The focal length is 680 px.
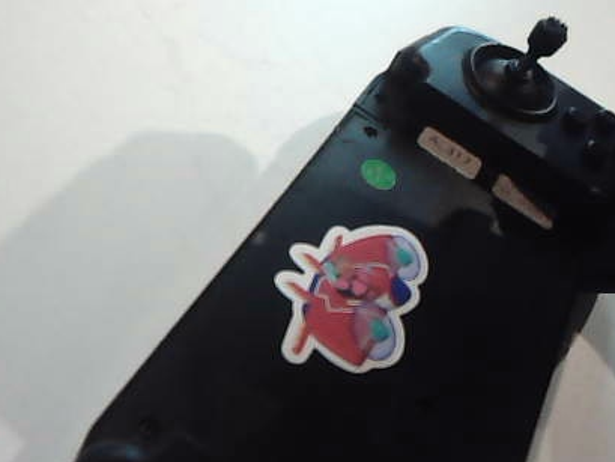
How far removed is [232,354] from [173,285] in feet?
0.134

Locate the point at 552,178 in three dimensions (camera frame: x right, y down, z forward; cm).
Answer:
(6.9, -1.5, 19.6)

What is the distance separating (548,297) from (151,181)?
111 millimetres

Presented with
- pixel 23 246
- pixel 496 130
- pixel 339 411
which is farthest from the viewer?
pixel 496 130

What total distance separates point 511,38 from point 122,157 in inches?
7.71

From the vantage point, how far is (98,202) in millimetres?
178

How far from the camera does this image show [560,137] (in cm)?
20.2

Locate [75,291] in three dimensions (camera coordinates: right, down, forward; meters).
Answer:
(-0.056, 0.015, 0.163)

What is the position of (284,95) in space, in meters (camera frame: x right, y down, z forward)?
(-0.008, -0.045, 0.229)

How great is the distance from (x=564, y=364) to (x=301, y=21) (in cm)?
14.9

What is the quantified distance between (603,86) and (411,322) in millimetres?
212

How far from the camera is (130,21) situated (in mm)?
215

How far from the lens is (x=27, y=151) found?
0.177 meters

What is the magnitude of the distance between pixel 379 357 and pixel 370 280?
0.020 metres

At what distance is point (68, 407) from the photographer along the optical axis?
0.149 metres

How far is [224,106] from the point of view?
215 mm

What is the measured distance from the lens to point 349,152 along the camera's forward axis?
0.187 metres

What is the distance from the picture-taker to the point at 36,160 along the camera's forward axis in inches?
6.96

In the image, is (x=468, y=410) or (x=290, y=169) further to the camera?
(x=290, y=169)

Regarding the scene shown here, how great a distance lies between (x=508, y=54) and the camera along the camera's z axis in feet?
0.700

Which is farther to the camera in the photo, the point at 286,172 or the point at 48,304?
the point at 286,172

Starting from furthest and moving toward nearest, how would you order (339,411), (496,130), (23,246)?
(496,130) > (23,246) > (339,411)

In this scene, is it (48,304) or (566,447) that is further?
(566,447)
